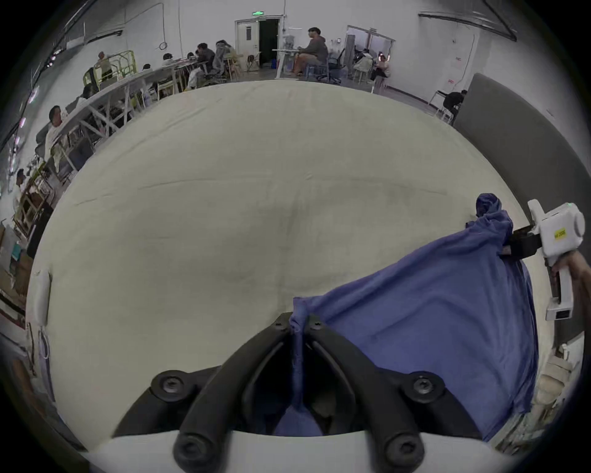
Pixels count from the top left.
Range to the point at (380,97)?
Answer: 655 mm
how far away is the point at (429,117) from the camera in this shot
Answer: 651 mm
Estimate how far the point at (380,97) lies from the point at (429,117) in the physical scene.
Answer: 323 mm
